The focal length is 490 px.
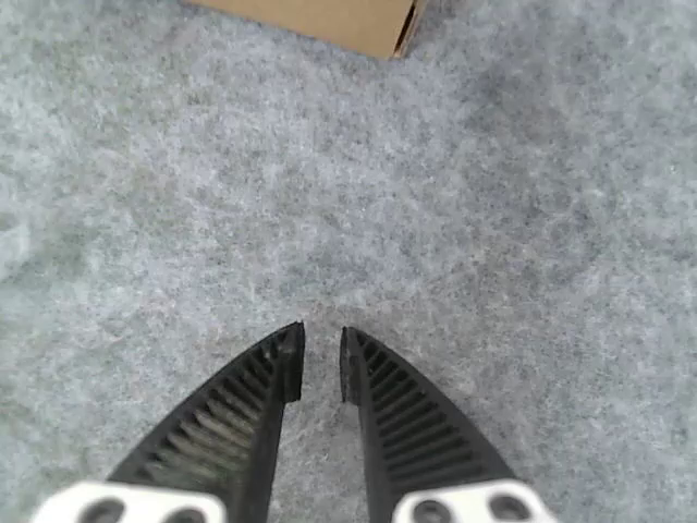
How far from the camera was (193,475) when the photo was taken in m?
0.081

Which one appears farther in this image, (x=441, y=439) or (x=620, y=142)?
(x=620, y=142)

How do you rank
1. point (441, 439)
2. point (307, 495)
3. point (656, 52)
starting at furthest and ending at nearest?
point (656, 52) → point (307, 495) → point (441, 439)

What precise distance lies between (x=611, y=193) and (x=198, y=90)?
12.6 centimetres

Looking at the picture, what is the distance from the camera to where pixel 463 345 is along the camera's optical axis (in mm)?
141

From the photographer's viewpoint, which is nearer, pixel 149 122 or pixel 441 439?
pixel 441 439

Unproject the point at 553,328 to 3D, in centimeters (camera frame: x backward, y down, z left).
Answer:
(-14.5, 1.9, -5.7)

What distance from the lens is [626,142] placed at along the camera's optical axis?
0.152 metres

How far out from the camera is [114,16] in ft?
0.462

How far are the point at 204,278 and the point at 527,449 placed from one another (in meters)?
0.104

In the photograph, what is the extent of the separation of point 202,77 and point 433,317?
9.6cm

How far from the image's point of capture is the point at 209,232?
138mm

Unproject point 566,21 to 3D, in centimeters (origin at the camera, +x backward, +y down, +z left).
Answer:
(-15.3, -7.5, -6.4)

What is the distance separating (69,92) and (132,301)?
0.202ft

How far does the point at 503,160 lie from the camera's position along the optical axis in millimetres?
147

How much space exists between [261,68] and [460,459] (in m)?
0.117

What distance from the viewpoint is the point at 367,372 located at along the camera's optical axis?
0.112 metres

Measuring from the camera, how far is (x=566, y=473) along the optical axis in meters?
0.142

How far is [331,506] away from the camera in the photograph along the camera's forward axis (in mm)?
134

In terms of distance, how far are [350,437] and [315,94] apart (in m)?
0.099

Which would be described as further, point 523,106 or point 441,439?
point 523,106

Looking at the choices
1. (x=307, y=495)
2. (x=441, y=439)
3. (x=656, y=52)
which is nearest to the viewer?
(x=441, y=439)

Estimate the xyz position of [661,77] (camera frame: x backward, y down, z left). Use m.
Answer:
(-0.154, -0.058, -0.095)
